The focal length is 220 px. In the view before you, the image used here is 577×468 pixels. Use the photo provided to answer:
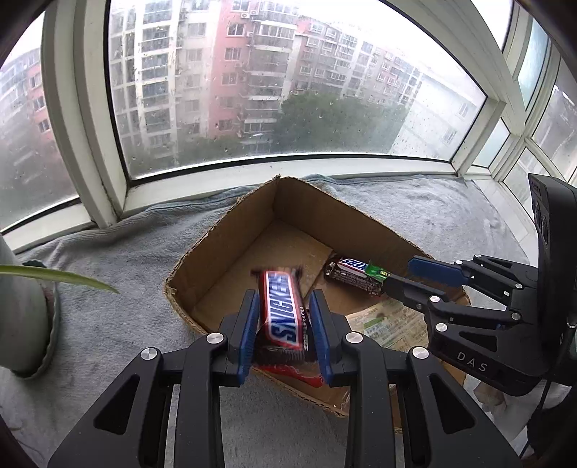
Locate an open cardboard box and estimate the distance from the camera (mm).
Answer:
[231,234], 194 mm

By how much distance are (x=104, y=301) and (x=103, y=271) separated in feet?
0.12

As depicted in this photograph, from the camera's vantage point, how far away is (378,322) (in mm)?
167

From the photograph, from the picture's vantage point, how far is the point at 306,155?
33.1 cm

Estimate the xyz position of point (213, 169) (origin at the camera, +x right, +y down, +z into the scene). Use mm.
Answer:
(-94, -93, 276)

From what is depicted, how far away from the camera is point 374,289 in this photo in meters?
0.20

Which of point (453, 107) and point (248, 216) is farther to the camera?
point (453, 107)

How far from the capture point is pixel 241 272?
214 mm

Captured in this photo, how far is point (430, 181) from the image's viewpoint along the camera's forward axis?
445 millimetres

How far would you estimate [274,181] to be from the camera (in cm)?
22.1

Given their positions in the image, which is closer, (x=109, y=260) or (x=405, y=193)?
(x=109, y=260)

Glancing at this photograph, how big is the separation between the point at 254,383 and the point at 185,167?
0.26m

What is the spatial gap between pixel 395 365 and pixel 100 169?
0.28 metres

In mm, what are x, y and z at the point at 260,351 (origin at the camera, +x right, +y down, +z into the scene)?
(-12, 56, 100)

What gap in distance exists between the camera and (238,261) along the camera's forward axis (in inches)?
8.69

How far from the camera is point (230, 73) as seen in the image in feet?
0.62

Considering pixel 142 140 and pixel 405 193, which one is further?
pixel 405 193

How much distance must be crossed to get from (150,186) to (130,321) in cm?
16.6
